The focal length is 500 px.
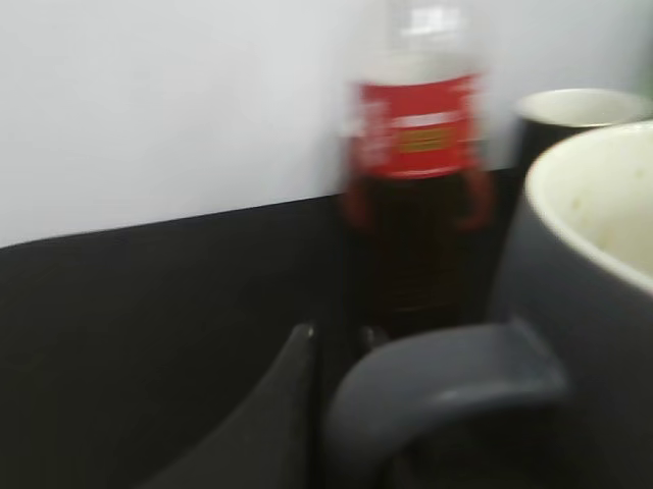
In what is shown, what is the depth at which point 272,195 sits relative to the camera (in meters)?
0.466

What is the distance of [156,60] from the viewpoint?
39.6 cm

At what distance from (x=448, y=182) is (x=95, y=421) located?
0.222 m

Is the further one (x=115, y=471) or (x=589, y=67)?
(x=589, y=67)

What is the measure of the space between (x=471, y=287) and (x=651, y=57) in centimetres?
29.5

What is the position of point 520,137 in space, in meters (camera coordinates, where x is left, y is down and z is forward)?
(-0.148, -0.069, 0.384)

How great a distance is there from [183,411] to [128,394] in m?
0.037

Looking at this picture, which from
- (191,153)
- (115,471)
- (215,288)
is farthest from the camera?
(191,153)

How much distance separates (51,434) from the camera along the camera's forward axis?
0.867 ft

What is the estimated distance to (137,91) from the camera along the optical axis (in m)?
0.404

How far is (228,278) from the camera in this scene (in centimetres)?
36.9

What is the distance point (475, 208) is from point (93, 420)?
269mm

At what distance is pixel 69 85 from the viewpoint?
393 mm

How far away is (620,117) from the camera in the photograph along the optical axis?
1.216 ft

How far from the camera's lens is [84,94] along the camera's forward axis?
0.398 m

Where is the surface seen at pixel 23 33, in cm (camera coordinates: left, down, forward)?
(22.2, -14.3, 37.1)

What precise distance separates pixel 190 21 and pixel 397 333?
0.280 meters

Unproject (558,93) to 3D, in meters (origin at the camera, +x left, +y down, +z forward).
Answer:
(-0.183, -0.106, 0.399)

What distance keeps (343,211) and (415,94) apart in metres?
0.228

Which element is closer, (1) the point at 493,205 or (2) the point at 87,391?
(2) the point at 87,391

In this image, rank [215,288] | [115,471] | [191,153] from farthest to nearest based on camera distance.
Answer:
1. [191,153]
2. [215,288]
3. [115,471]

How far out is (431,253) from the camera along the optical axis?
26.3 centimetres

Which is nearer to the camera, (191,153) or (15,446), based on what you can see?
(15,446)
